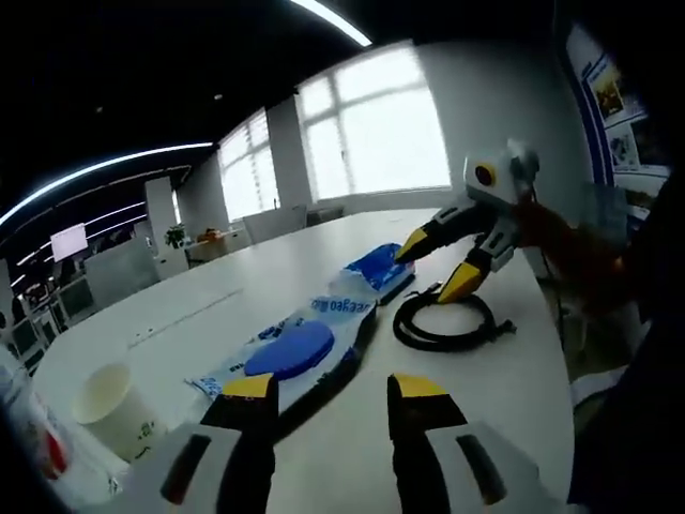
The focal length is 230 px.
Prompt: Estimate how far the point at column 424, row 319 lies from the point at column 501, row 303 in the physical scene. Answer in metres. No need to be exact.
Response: 0.12 m

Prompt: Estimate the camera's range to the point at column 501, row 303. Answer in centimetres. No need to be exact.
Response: 25 cm

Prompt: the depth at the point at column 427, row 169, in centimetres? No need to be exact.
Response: 201 cm

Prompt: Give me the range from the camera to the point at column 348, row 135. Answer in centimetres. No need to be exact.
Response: 234 cm

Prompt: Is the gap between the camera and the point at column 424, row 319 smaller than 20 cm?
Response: no

